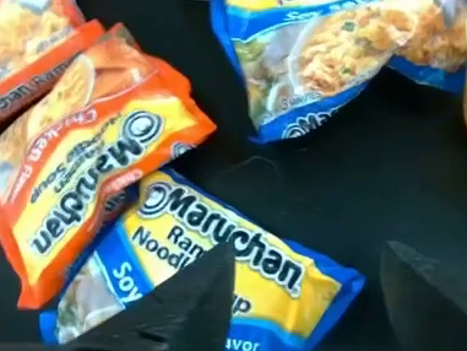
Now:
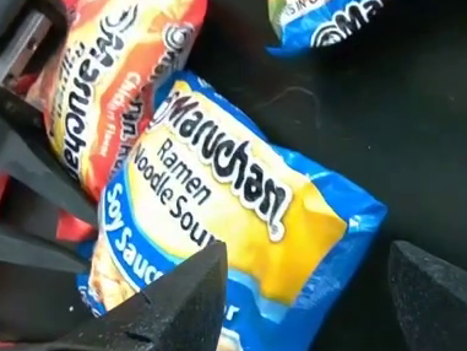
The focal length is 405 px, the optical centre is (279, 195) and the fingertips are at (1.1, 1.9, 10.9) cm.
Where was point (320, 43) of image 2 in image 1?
[288, 137]
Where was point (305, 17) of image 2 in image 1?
[278, 119]
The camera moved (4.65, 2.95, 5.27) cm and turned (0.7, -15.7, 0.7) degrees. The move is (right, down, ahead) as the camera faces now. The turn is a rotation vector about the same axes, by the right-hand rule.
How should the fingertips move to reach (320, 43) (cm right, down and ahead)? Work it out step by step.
Same point in image 1: (288, 137)
Lens distortion: small
With the camera's turn undone = (288, 137) rotated by (-0.7, 15.7, -0.7) degrees = (402, 139)
Disparity in y = 139 - 43 = 96 px
Pixels from centre = 139 - 195 = -56 px
Depth = (focal length * move down - pixels from centre * move ahead) / disparity = (405 * 2.95 - (-56) * 5.27) / 96 = (1194.75 - (-295.12)) / 96 = 1489.87 / 96 = 15.5 cm
Right of the camera = (x - centre x) * depth / focal length = (320 - 279) * 15.5 / 405 = 1.6 cm
Down from the camera = (y - centre y) * depth / focal length = (43 - 195) * 15.5 / 405 = -5.8 cm
From the fingertips = (right, down, depth) - fingertips = (1.6, -5.8, 15.5) - (1.1, 1.9, 10.9) = (0.5, -7.7, 4.6) cm
Between the fingers? no
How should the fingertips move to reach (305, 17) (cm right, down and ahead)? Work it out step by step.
Same point in image 1: (278, 119)
Lens distortion: small
With the camera's turn undone = (278, 119) rotated by (-0.7, 15.7, -0.7) degrees = (391, 121)
Disparity in y = 121 - 17 = 104 px
Pixels from centre = 121 - 195 = -74 px
Depth = (focal length * move down - pixels from centre * move ahead) / disparity = (405 * 2.95 - (-74) * 5.27) / 104 = (1194.75 - (-389.98)) / 104 = 1584.73 / 104 = 15.2 cm
Right of the camera = (x - centre x) * depth / focal length = (305 - 279) * 15.2 / 405 = 1.0 cm
Down from the camera = (y - centre y) * depth / focal length = (17 - 195) * 15.2 / 405 = -6.7 cm
From the fingertips = (right, down, depth) - fingertips = (1.0, -6.7, 15.2) - (1.1, 1.9, 10.9) = (-0.1, -8.6, 4.3) cm
Between the fingers? no
